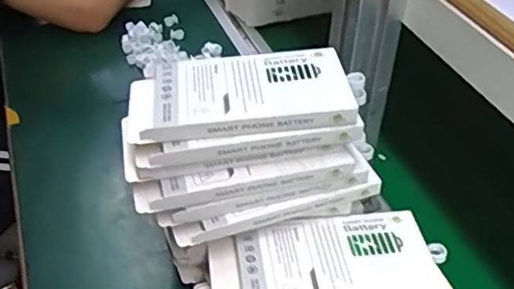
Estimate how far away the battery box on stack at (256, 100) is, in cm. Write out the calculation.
Edges: (128, 106), (350, 86)
Real span ~ 15.7 cm
Span in the image = sqrt((350 - 128)**2 + (106 - 86)**2) = 223 px
Focal length ~ 590 px
Depth = focal length * real span / span in the image = 590 * 15.7 / 223 = 41.5 cm
